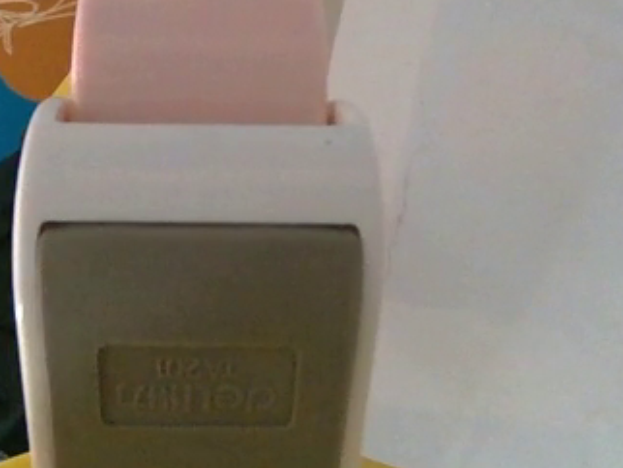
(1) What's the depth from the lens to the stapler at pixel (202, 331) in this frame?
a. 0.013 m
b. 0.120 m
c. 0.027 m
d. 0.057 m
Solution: d. 0.057 m
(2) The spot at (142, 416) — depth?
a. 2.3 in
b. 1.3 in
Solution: a. 2.3 in
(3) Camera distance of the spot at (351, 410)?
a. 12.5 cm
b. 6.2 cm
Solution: b. 6.2 cm
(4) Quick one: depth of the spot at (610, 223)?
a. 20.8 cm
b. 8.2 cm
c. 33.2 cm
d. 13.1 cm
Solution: c. 33.2 cm
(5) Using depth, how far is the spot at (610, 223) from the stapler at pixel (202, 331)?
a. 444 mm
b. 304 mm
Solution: b. 304 mm
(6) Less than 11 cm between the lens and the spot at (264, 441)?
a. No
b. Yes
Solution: b. Yes
